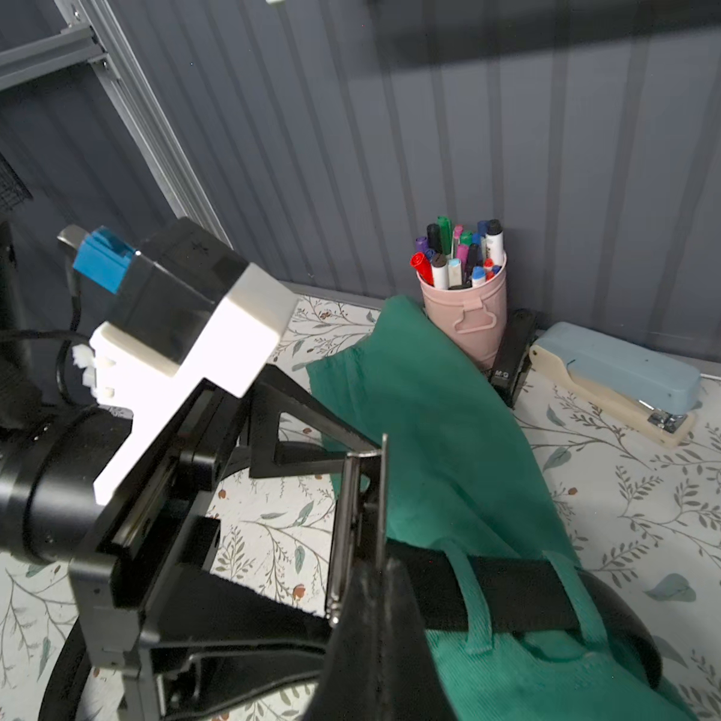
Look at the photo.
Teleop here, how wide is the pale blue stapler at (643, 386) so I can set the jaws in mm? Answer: 65 mm
